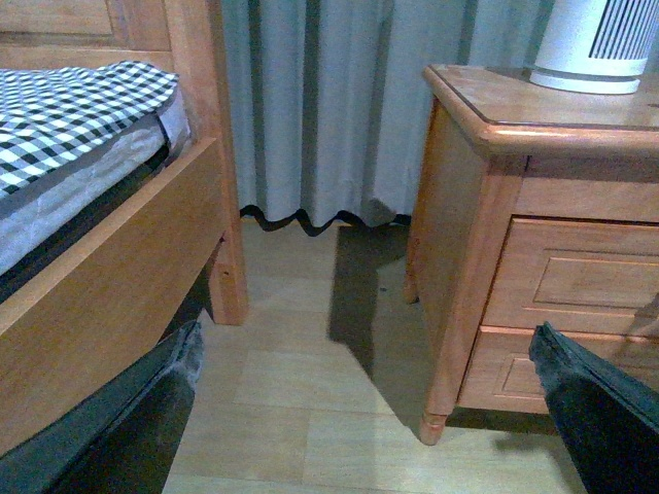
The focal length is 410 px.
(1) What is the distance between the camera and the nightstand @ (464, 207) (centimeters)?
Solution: Approx. 45.0 cm
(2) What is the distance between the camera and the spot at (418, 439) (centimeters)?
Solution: Approx. 63.4 cm
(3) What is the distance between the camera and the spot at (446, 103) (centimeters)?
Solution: Approx. 49.0 cm
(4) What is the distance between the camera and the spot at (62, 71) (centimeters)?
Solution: Approx. 49.9 cm
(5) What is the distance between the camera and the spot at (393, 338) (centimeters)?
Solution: Approx. 82.9 cm
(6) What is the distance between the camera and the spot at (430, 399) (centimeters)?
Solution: Approx. 56.9 cm
